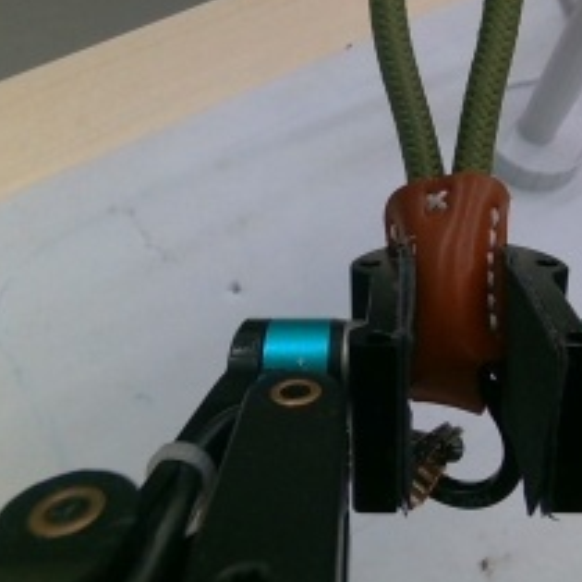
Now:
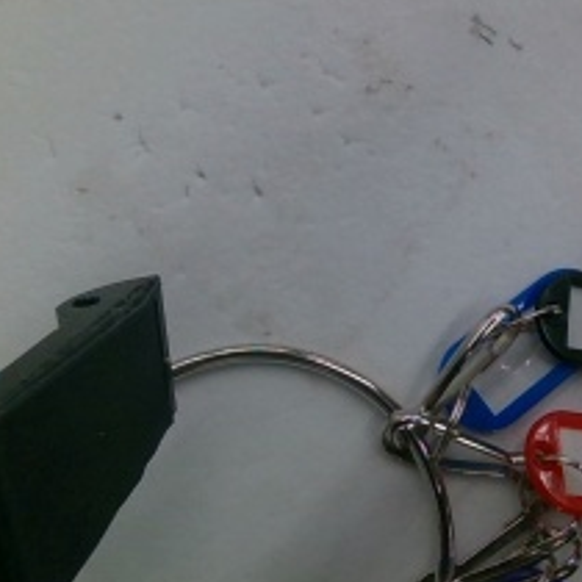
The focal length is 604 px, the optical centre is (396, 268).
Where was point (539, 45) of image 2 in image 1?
out of view
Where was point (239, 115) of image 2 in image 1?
out of view
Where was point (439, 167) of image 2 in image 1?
out of view
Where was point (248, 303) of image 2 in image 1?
out of view
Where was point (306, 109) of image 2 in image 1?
out of view
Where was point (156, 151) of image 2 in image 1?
out of view
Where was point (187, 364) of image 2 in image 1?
out of view
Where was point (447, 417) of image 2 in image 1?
out of view
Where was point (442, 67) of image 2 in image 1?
out of view
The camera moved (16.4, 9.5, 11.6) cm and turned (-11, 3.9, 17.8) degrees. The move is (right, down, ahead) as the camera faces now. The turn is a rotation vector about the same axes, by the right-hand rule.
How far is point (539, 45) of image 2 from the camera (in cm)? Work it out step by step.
Same point in image 1: out of view, so can't triangulate
Depth by eye ≈ 16.0 cm
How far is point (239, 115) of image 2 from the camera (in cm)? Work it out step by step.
Same point in image 1: out of view, so can't triangulate
Depth by eye ≈ 14.8 cm
